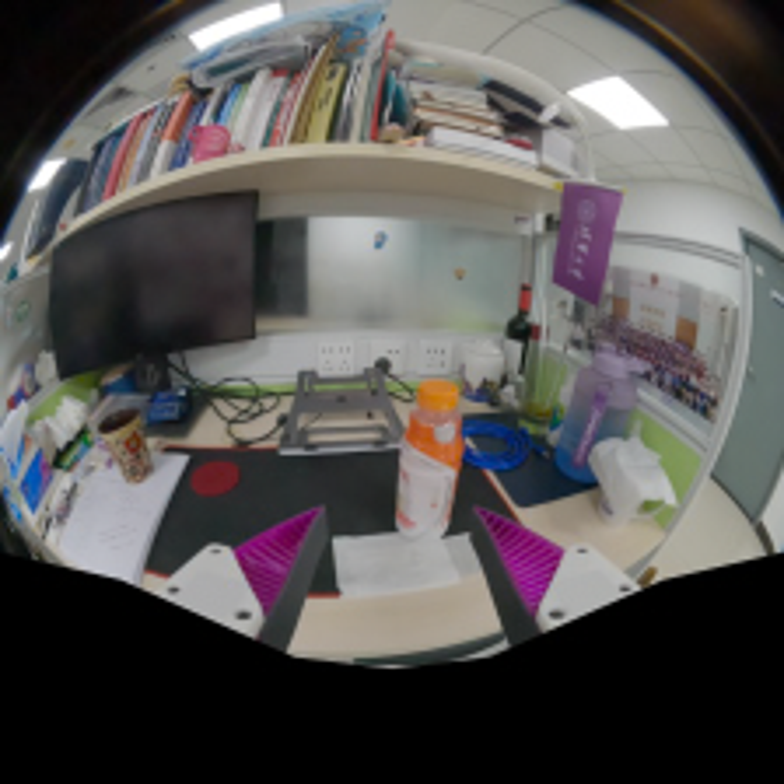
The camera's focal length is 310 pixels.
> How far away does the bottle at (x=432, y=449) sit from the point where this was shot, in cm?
The camera sees the bottle at (x=432, y=449) at a depth of 27.7 cm.
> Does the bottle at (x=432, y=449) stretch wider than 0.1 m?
no
